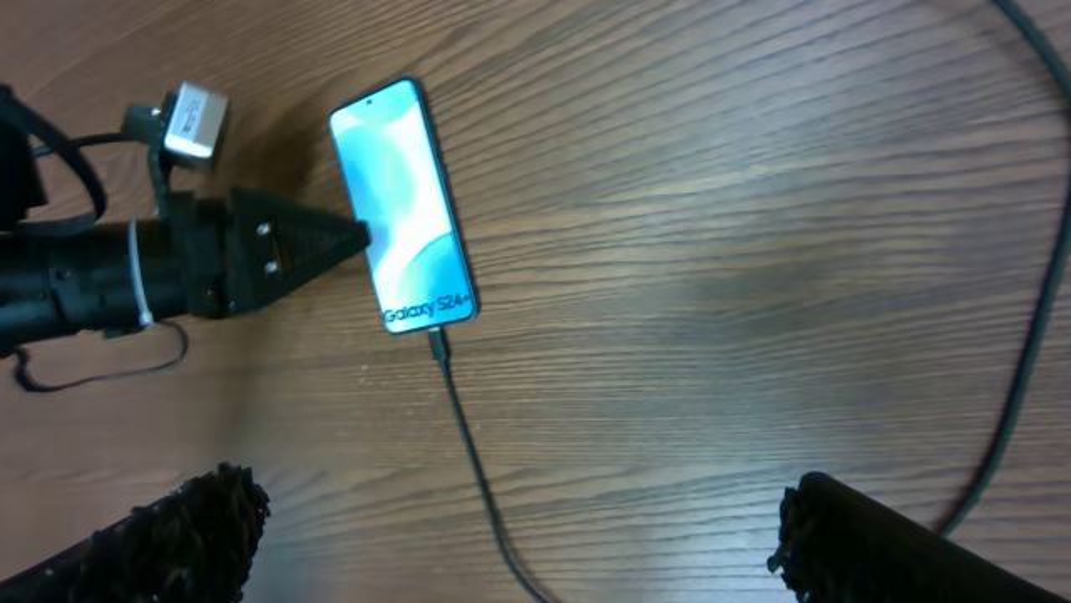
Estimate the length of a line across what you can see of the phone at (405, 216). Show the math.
Physical size ~ 15.6 cm
Edges: (372, 93), (435, 325)
Size in the image = sqrt((435 - 372)**2 + (325 - 93)**2) = 240 px
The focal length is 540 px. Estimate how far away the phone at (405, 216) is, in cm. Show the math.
Depth = focal length * physical size / size in the image = 540 * 15.6 / 240 = 35.1 cm
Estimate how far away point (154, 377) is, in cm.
49.3
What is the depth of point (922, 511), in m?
0.28
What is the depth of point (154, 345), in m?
0.49
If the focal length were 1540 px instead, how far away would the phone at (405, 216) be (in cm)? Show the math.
Depth = focal length * physical size / size in the image = 1540 * 15.6 / 240 = 100.1 cm
